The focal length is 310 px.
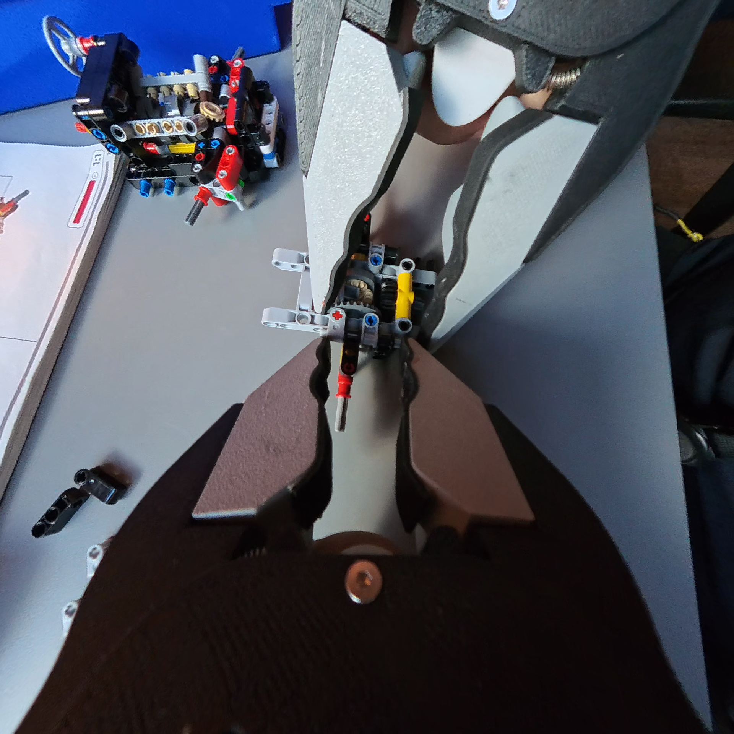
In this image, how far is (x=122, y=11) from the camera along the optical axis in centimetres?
18.4

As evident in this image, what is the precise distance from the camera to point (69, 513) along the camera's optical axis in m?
0.15

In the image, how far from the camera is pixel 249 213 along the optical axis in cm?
19.1

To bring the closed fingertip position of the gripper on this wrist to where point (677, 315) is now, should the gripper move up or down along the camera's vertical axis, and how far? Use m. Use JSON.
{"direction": "up", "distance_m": 0.024}

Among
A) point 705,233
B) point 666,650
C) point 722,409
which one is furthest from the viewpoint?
point 705,233

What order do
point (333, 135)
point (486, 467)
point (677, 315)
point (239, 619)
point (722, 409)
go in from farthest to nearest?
point (677, 315) → point (722, 409) → point (333, 135) → point (486, 467) → point (239, 619)

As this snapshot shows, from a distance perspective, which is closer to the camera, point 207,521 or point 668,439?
point 207,521

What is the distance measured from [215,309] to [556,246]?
0.657 ft

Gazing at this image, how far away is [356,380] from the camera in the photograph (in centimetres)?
16.4

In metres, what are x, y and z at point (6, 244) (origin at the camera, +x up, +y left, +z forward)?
(0.075, 0.219, 0.187)

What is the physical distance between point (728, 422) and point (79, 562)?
34.7 cm

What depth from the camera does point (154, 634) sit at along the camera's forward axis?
1.74 inches

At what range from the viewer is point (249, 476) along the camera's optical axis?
71 millimetres

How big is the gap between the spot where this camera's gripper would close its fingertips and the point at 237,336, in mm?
75

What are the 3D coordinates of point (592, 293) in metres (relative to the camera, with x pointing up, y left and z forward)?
(0.041, -0.125, 0.171)

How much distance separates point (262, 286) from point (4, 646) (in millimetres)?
206

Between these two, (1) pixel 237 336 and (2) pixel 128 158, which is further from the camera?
(2) pixel 128 158

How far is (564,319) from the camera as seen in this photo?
0.551 ft

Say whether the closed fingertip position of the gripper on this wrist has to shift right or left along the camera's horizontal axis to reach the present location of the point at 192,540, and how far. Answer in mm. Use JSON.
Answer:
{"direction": "left", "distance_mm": 33}

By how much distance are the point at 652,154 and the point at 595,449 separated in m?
1.38

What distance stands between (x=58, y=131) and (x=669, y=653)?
0.45 metres

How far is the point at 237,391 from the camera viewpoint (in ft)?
0.54

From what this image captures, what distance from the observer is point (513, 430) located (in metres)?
0.08

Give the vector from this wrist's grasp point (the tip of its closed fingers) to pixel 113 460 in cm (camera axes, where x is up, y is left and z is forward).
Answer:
(-6.3, 13.0, 0.6)

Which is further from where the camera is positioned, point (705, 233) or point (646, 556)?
point (705, 233)

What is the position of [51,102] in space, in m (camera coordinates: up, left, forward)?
(0.188, 0.224, 0.219)

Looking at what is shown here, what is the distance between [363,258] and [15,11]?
244 millimetres
